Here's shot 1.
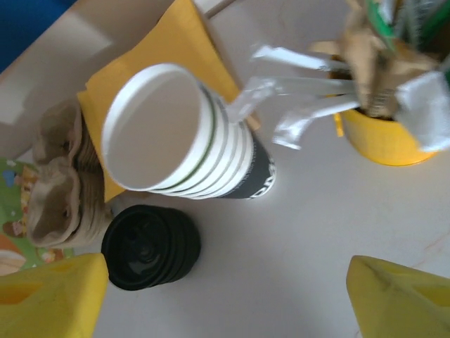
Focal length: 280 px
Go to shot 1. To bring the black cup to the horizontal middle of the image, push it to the right.
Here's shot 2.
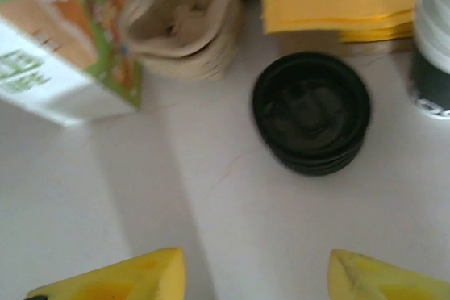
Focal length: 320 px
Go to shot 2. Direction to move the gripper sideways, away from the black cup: left.
